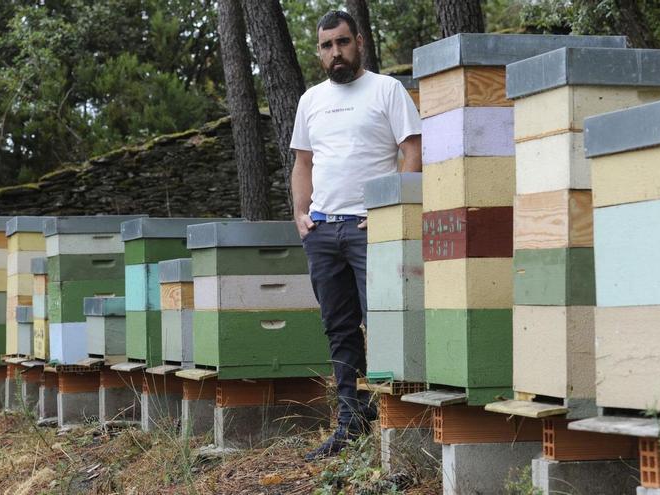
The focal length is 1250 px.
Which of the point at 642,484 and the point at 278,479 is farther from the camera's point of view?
the point at 278,479

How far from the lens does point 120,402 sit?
30.2 ft

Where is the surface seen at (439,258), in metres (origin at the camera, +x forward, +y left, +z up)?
(5.00, -0.44, -0.04)

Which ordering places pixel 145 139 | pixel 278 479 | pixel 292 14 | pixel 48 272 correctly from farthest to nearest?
pixel 292 14 → pixel 145 139 → pixel 48 272 → pixel 278 479

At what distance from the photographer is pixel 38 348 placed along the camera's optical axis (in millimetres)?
10515

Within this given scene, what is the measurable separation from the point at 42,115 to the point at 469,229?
1648cm

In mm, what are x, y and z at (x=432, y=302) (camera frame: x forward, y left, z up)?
(5055, -415, -223)

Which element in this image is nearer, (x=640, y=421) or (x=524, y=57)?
(x=640, y=421)

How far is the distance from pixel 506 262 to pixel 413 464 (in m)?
1.16

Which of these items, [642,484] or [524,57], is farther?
[524,57]

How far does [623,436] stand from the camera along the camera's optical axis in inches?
179

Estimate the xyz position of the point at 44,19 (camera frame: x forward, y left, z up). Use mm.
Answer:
(21280, 4891, 3906)

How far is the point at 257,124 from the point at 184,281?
3.95 metres

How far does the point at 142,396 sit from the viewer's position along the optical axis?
8.28m

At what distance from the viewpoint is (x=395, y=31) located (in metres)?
22.0

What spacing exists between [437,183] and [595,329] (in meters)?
1.17

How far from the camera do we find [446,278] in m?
4.93

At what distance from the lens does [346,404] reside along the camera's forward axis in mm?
6381

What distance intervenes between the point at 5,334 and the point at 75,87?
980cm

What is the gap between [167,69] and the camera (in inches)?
919

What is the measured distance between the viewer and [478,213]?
4.80m

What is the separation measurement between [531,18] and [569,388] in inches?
443

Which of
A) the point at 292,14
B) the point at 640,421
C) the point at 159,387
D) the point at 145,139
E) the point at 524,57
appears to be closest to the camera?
the point at 640,421
